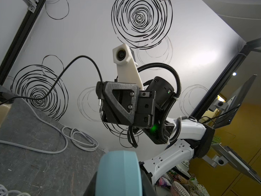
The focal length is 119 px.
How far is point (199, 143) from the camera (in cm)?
44.9
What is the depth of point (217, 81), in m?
0.680
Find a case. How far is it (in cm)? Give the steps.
Location: (119, 181)
Edge pixels: (96, 180), (141, 180)
Span in pixels = 141 - 96 = 45 px
True span ≈ 2.6 cm
Distance from the camera = focal length * true span / span in pixels = 119 * 2.6 / 45 = 6.9 cm
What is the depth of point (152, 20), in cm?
63.1
